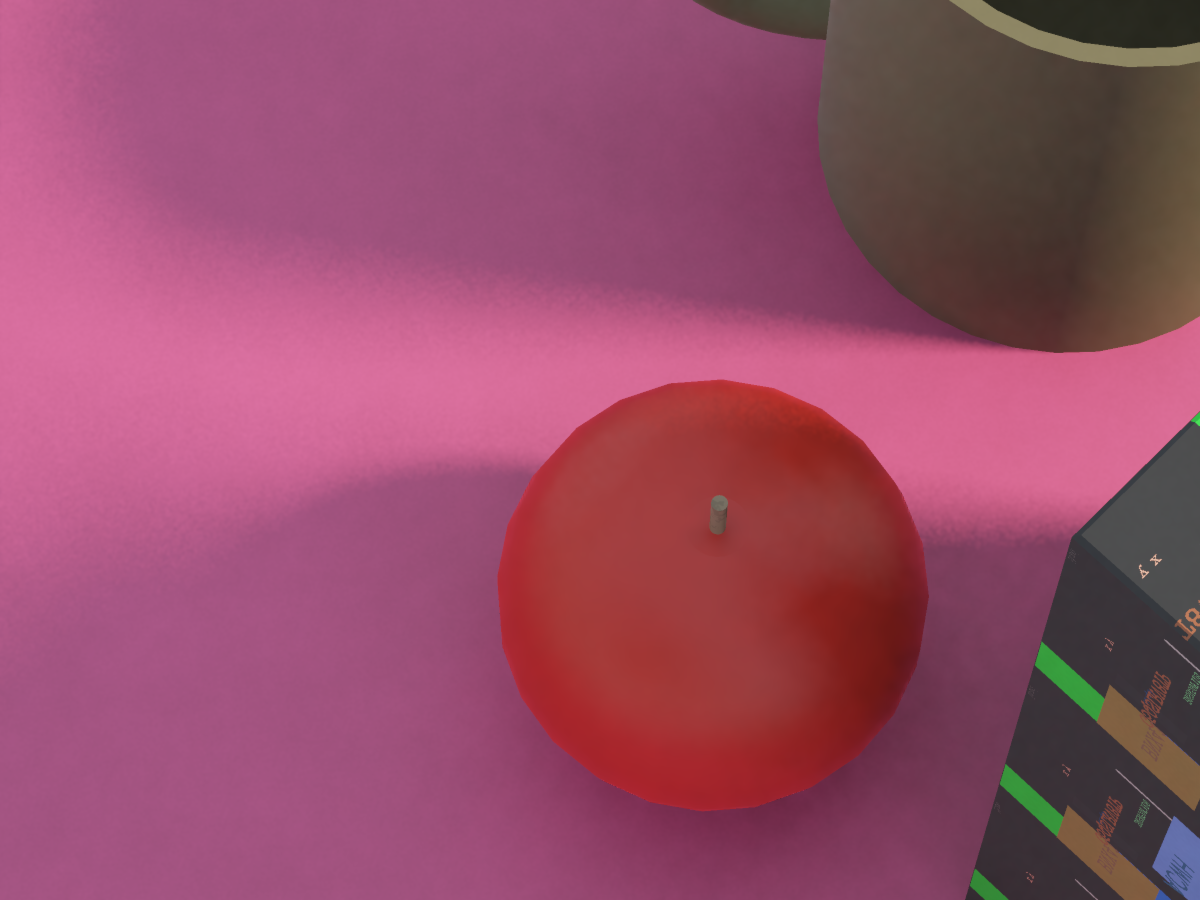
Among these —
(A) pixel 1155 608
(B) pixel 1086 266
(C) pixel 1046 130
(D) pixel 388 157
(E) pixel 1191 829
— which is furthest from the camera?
(D) pixel 388 157

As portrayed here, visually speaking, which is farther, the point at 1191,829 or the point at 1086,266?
the point at 1086,266

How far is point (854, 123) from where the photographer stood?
28.62 inches

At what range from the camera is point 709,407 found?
69.0cm

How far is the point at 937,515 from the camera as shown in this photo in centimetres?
74.4

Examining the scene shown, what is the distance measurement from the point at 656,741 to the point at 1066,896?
6.6 centimetres

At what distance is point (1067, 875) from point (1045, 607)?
0.09 metres

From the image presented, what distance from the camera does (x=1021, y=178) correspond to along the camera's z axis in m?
0.69

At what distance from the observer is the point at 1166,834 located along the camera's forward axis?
61.3 centimetres

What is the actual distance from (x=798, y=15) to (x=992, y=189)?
0.06 metres

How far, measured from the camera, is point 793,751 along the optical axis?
0.68 metres

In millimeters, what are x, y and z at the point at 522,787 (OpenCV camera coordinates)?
(-13, 55, 726)

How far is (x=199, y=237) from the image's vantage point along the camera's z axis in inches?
29.99

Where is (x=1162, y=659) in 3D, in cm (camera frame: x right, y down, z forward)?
(7.1, 2.6, 56.4)

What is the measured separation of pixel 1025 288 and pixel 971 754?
3.02 inches

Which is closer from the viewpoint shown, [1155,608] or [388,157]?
[1155,608]

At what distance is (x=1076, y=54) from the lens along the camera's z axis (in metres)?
0.65

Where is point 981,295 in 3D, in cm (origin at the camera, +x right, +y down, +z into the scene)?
(6.3, -2.6, 73.9)

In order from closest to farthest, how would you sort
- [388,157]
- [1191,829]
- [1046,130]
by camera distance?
1. [1191,829]
2. [1046,130]
3. [388,157]

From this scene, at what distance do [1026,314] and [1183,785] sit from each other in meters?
0.16

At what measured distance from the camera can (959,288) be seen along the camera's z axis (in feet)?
2.43

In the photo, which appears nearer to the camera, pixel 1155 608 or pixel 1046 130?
pixel 1155 608

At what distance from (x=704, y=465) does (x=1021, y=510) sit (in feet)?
0.27
